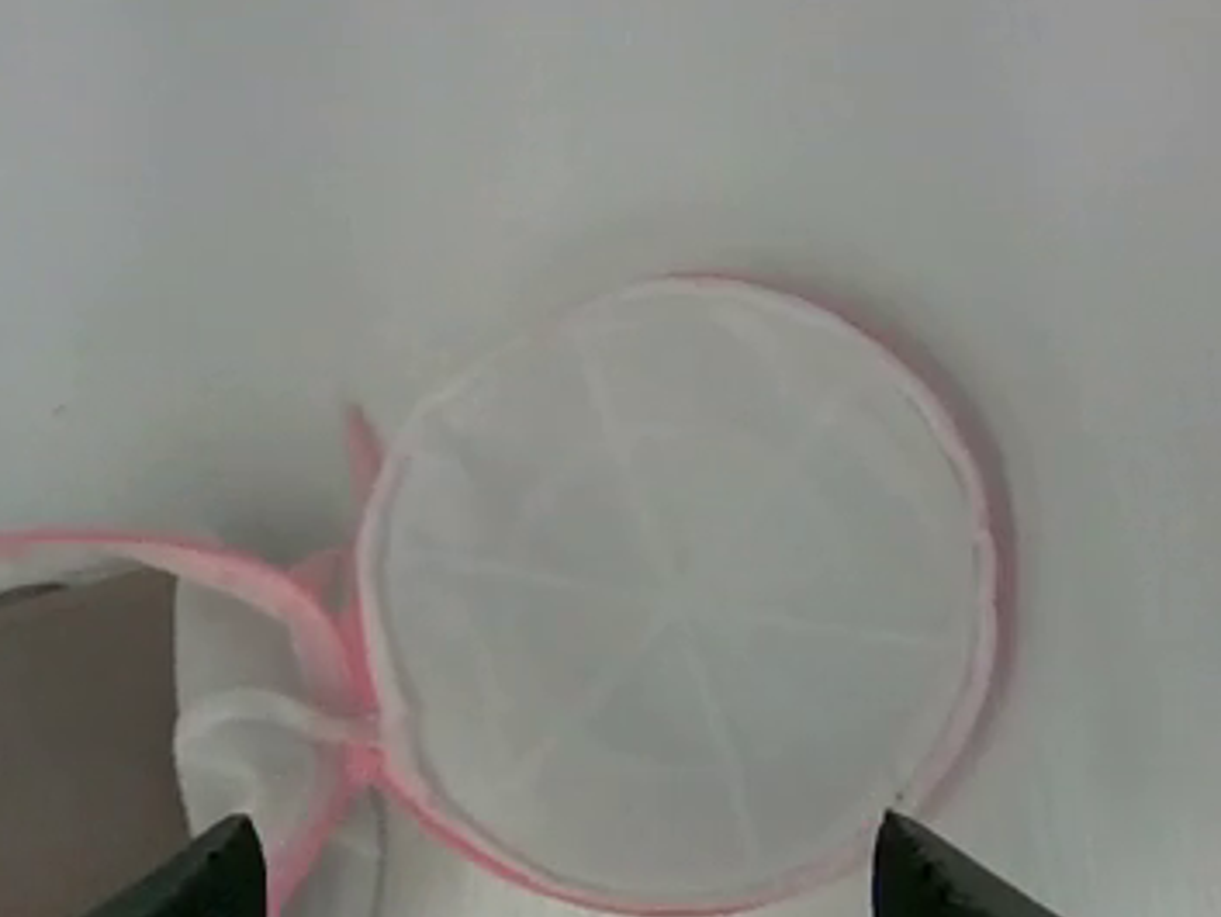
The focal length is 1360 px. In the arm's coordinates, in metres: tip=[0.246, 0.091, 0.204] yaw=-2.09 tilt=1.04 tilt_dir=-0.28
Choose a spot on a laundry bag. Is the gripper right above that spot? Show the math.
Laundry bag: pixel (648, 628)
Spot straight below the gripper: (863, 835)
Gap right in the image ≈ -0.053 m
Gap up in the image ≈ 0.054 m
Image right, in the arm's axes = (cos(yaw), sin(yaw)) = (cos(-2.09), sin(-2.09)) = (-0.496, -0.868)
Image up, in the arm's axes = (-sin(yaw), cos(yaw)) = (0.868, -0.496)
Move = gap right × image right + gap up × image up = -0.053 × (-0.496, -0.868) + 0.054 × (0.868, -0.496) = (0.073, 0.019) m
Target = tip + move = (0.246, 0.091) + (0.073, 0.019) = (0.319, 0.110) m
Length of the move = √(0.073² + 0.019²) = 0.075 m
Lined up (within 0.02 m)? 0.075 ≥ 0.02, so no
